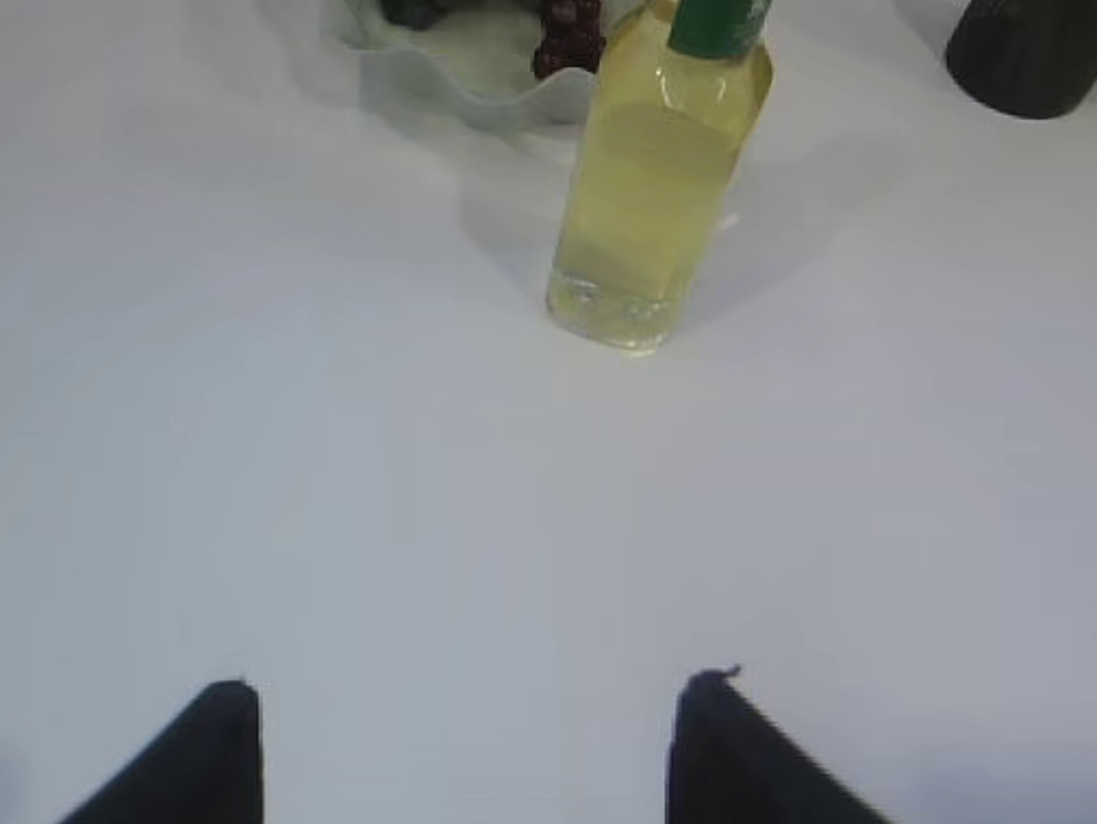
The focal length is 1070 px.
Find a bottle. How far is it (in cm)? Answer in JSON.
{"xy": [687, 61], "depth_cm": 36.1}
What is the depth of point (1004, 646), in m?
0.414
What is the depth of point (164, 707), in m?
0.371
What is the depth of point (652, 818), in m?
0.366
